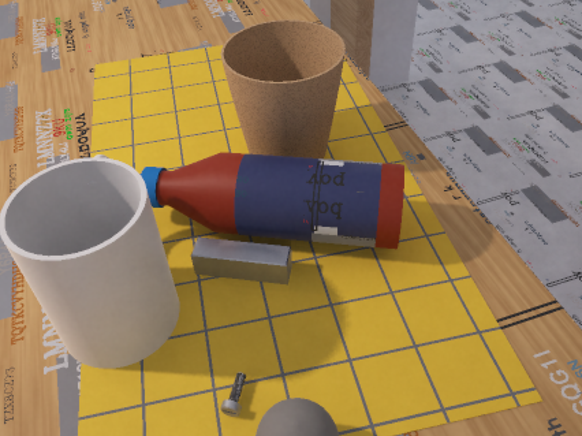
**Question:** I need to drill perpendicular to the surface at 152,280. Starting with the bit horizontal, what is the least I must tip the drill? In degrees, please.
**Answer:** 0 deg

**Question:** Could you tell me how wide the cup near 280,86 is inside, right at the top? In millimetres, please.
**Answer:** 89mm

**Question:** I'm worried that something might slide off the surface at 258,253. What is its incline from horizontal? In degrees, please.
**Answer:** 0 deg

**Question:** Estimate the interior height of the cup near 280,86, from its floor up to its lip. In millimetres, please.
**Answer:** 92mm

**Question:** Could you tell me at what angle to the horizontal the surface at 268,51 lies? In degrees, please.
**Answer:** 83 deg

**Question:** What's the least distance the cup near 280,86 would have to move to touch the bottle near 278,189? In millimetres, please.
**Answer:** 22mm

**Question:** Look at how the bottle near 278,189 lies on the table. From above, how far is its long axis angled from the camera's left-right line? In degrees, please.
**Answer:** 9 deg

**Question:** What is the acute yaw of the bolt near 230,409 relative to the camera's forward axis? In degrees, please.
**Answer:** 15 deg

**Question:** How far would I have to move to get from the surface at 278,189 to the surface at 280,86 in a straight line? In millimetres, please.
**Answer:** 73mm

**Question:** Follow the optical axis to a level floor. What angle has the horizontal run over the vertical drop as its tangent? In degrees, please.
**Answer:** 44 deg

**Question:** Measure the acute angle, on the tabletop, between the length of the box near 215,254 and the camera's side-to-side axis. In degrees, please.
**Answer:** 9 deg

